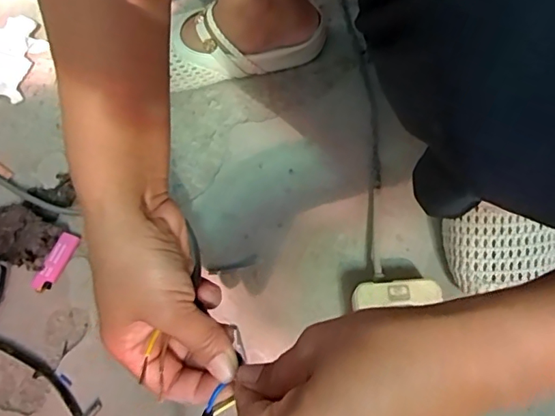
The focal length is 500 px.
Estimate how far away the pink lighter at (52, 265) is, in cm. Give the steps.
Opposite edges: (73, 234), (37, 291)
True span ~ 7.0 cm
Span in the image = sqrt((73 - 37)**2 + (291 - 234)**2) = 67 px
Depth = focal length * true span / span in the image = 500 * 7.0 / 67 = 52.2 cm
